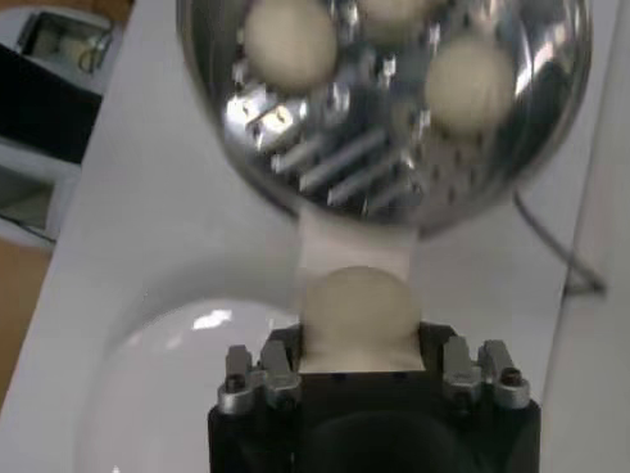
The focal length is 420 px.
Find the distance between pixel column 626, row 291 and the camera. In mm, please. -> Roughly 412 mm.
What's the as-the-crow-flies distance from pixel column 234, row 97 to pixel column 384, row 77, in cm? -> Roughly 12.9 cm.
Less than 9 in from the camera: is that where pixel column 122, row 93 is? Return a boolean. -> False
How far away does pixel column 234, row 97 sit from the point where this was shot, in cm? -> 36.2 cm, roughly.
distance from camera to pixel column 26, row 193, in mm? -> Pixel column 26, row 193 sits about 1092 mm away.
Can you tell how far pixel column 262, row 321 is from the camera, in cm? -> Pixel column 262, row 321 sits about 47.0 cm away.
